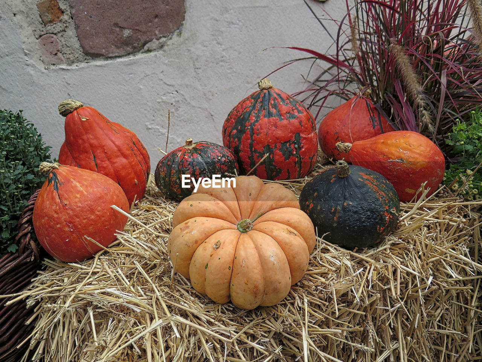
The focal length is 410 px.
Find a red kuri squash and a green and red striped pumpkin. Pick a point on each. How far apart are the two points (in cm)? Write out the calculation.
Red kuri squash: pixel (400, 160), depth ≈ 75.8 cm
Green and red striped pumpkin: pixel (271, 135), depth ≈ 79.9 cm
Gap in the image plane ≈ 24.0 cm
Depth gap = 79.9 - 75.8 = 4.1 cm
Straight-line distance = sqrt(gap in the image plane^2 + depth gap^2) = sqrt(24.0^2 + 4.1^2) = 24.3 cm
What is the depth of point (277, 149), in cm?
80.8
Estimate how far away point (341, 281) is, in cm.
60.7
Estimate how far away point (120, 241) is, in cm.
69.3
